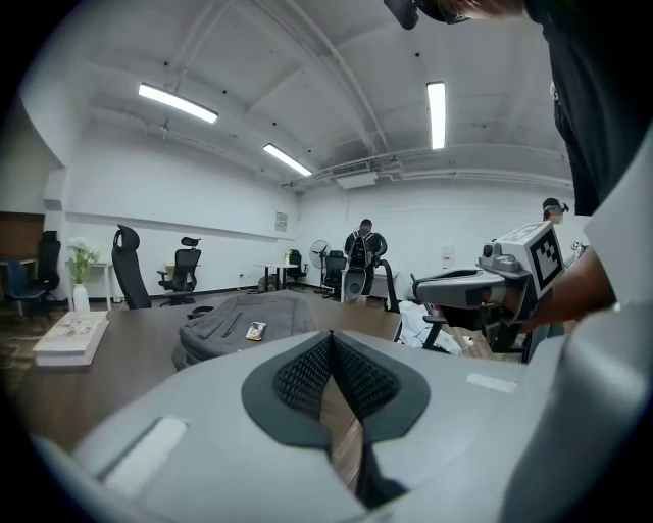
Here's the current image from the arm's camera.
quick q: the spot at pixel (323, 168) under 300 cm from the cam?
No

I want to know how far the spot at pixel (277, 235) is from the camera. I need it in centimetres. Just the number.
415.7

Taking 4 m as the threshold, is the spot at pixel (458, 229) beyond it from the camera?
No

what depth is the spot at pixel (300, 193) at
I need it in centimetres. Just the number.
471.0

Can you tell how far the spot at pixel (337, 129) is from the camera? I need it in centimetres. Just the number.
238.0

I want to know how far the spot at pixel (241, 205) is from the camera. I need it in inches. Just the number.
125.6

